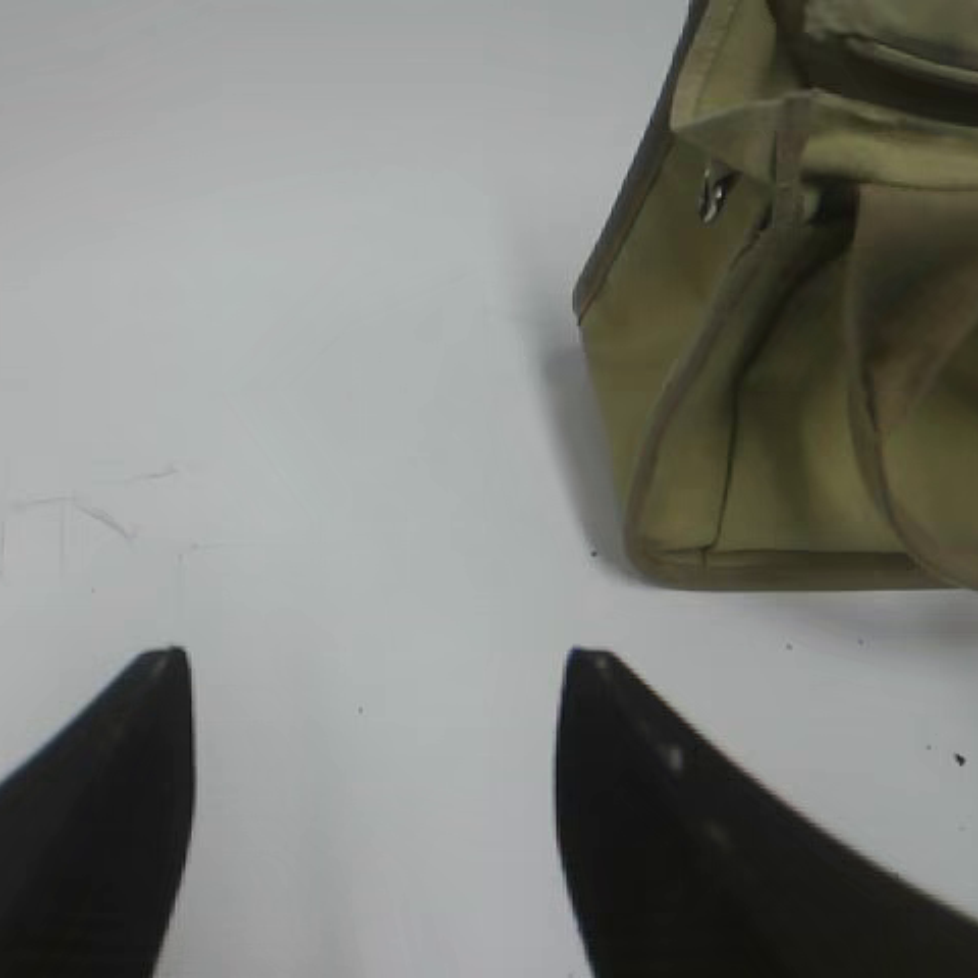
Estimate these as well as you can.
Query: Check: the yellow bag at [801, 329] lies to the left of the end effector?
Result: No.
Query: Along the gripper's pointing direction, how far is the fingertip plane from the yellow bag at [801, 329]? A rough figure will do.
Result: 203 mm along the approach axis.
